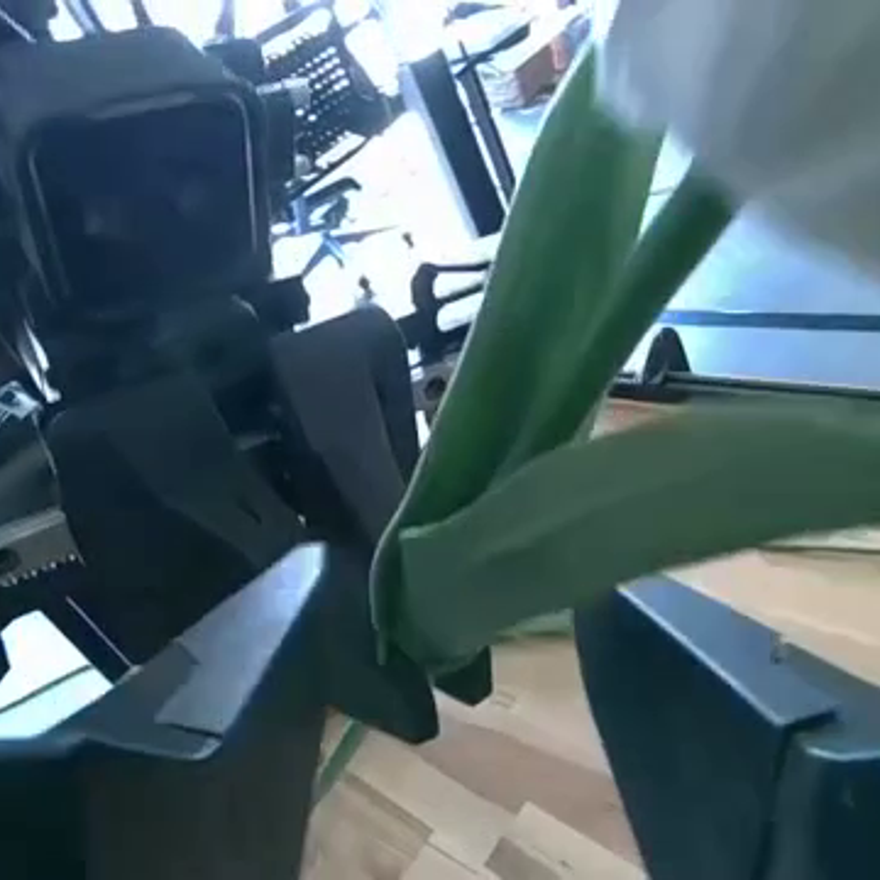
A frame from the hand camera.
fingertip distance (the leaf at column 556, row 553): 3 centimetres.
